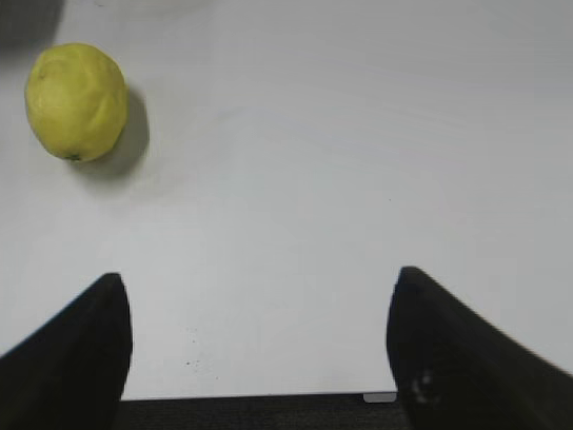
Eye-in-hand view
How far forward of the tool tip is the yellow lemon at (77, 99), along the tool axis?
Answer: Something like 22.7 cm.
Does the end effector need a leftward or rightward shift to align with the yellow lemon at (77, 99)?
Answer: Left for the yellow lemon at (77, 99).
